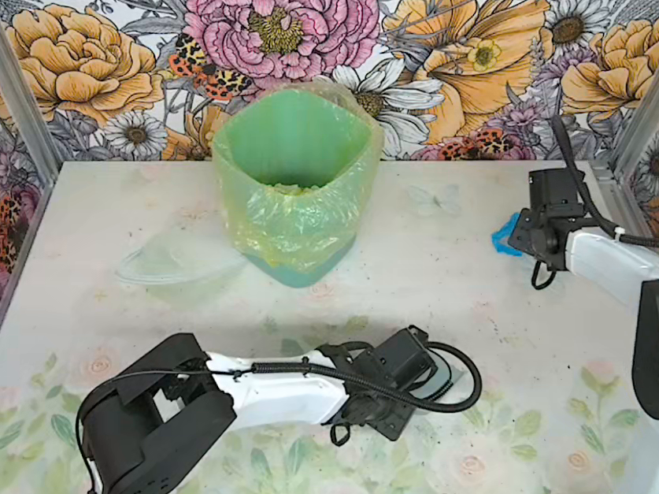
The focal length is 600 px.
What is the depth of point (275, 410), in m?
0.56
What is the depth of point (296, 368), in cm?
59.8
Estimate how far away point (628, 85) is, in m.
1.13
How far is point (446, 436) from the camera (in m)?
0.89
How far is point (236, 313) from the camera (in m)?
1.02
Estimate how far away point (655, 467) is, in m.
0.59
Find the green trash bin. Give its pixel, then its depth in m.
(298, 166), 1.072 m
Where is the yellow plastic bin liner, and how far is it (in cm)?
(297, 165), 107.3 cm
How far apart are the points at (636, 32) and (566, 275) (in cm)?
44.4
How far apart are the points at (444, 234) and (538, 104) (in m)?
0.32
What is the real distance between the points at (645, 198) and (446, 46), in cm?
53.5
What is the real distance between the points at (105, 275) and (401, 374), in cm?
59.0
